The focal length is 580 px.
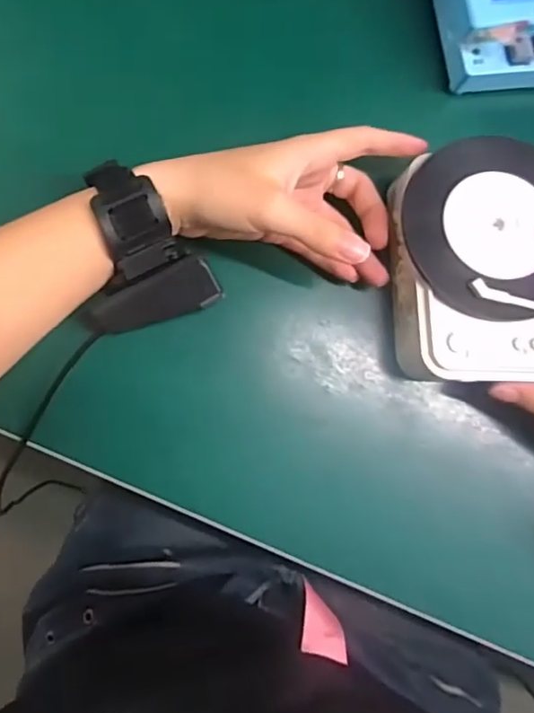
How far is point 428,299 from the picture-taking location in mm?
319

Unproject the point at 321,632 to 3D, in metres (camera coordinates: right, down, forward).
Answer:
(0.030, 0.173, 0.440)

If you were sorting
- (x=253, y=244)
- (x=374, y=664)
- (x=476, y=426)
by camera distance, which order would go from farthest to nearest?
1. (x=374, y=664)
2. (x=476, y=426)
3. (x=253, y=244)

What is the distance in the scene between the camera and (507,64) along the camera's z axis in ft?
1.143

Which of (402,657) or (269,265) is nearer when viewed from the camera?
(269,265)

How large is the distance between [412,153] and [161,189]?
0.498 feet

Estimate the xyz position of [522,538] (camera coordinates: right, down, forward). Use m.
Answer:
(0.145, 0.097, 0.389)

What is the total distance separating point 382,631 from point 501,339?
24.4 cm

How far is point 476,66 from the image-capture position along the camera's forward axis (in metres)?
0.345

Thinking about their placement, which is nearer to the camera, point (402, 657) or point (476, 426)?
point (476, 426)

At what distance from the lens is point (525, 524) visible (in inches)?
15.18

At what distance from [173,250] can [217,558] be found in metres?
0.251

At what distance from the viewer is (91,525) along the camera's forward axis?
0.525 metres

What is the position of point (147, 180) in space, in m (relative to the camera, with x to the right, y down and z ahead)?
(-0.064, -0.095, 0.286)

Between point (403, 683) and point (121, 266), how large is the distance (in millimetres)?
343

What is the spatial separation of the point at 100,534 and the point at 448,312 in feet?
1.146

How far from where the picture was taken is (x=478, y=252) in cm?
32.0

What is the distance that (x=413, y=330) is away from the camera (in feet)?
1.074

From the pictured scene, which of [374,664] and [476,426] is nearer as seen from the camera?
[476,426]

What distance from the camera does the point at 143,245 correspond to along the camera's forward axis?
0.996ft

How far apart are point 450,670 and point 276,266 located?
0.309 m

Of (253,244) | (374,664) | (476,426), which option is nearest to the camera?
(253,244)

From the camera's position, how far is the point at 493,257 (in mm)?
320
